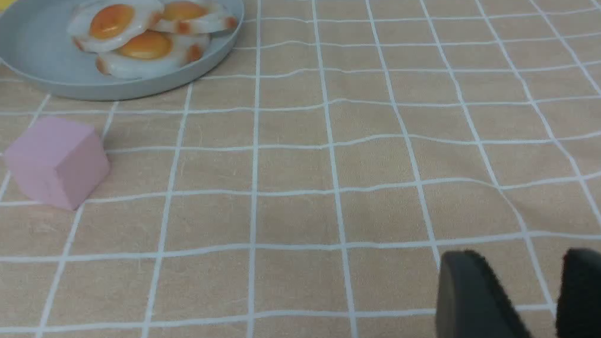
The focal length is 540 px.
The depth of pixel x=504, y=157 is 33.6 centimeters.
Pixel x=523, y=195 sits 31.3 centimeters from the camera.
From the lens, pixel x=464, y=139 is about 34.7 centimeters away.
Seen from the camera, pixel x=201, y=65 lies at a depth of 38.5 centimeters.
